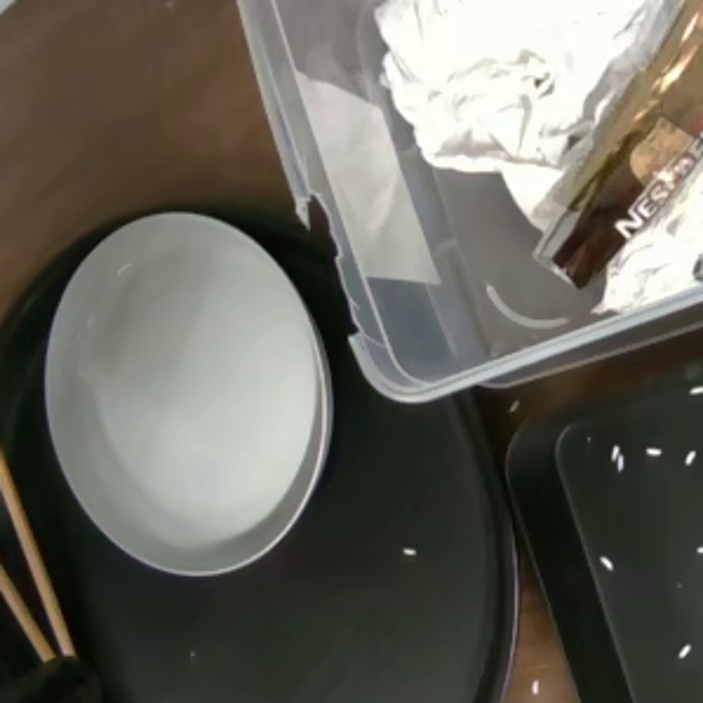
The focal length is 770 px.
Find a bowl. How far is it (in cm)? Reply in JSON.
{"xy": [189, 400], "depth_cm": 41.4}
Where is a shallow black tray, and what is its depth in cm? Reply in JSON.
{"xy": [633, 516], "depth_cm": 32.3}
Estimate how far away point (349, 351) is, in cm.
37.1
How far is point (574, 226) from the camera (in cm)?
28.3
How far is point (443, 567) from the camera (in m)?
0.36
